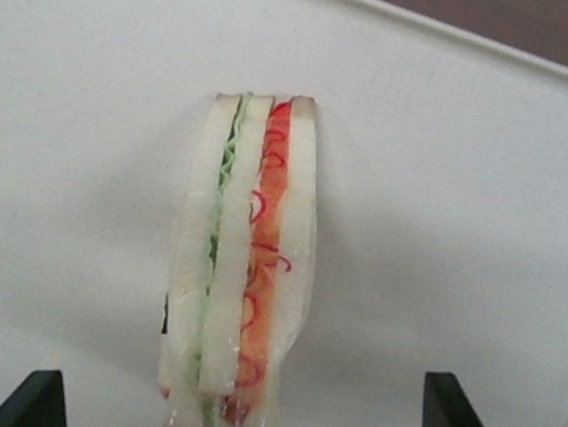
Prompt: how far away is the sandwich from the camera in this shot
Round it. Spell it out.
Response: Twenty-two centimetres

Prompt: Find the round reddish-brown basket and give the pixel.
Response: Round reddish-brown basket not visible

